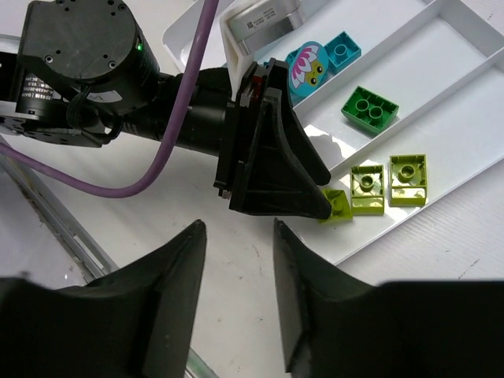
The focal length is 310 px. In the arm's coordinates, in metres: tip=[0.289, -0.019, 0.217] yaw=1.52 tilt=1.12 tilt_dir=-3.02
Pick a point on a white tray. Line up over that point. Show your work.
White tray: at (433, 57)
Going straight down, the gripper lands at: (308, 245)
Gap right in the image ≈ 0.140 m
Gap up in the image ≈ 0.196 m
Image right, in the arm's axes = (cos(yaw), sin(yaw)) = (cos(1.52), sin(1.52)) = (0.051, 0.999)
Image up, in the arm's axes = (-sin(yaw), cos(yaw)) = (-0.999, 0.051)
Move = gap right * image right + gap up * image up = 0.140 * (0.051, 0.999) + 0.196 * (-0.999, 0.051) = (-0.189, 0.150) m
Goal = tip + move = (0.289, -0.019) + (-0.189, 0.150) = (0.100, 0.131) m
Length of the move = sqrt((-0.189)^2 + 0.150^2) = 0.241 m
Lined up before moving (within 0.02 m)? 0.241 >= 0.02, so no
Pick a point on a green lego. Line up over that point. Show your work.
Green lego: at (408, 168)
Going straight down, the gripper lands at: (308, 245)
Gap right in the image ≈ 0.103 m
Gap up in the image ≈ 0.072 m
Image right, in the arm's axes = (cos(yaw), sin(yaw)) = (cos(1.52), sin(1.52)) = (0.051, 0.999)
Image up, in the arm's axes = (-sin(yaw), cos(yaw)) = (-0.999, 0.051)
Move = gap right * image right + gap up * image up = 0.103 * (0.051, 0.999) + 0.072 * (-0.999, 0.051) = (-0.067, 0.107) m
Goal = tip + move = (0.289, -0.019) + (-0.067, 0.107) = (0.222, 0.088) m
Length of the move = sqrt((-0.067)^2 + 0.107^2) = 0.126 m
Lined up before moving (within 0.02 m)? 0.126 >= 0.02, so no
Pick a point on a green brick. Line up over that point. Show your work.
Green brick: at (368, 183)
Going straight down, the gripper lands at: (308, 245)
Gap right in the image ≈ 0.066 m
Gap up in the image ≈ 0.061 m
Image right, in the arm's axes = (cos(yaw), sin(yaw)) = (cos(1.52), sin(1.52)) = (0.051, 0.999)
Image up, in the arm's axes = (-sin(yaw), cos(yaw)) = (-0.999, 0.051)
Move = gap right * image right + gap up * image up = 0.066 * (0.051, 0.999) + 0.061 * (-0.999, 0.051) = (-0.058, 0.069) m
Goal = tip + move = (0.289, -0.019) + (-0.058, 0.069) = (0.231, 0.050) m
Length of the move = sqrt((-0.058)^2 + 0.069^2) = 0.090 m
Lined up before moving (within 0.02 m)? 0.090 >= 0.02, so no
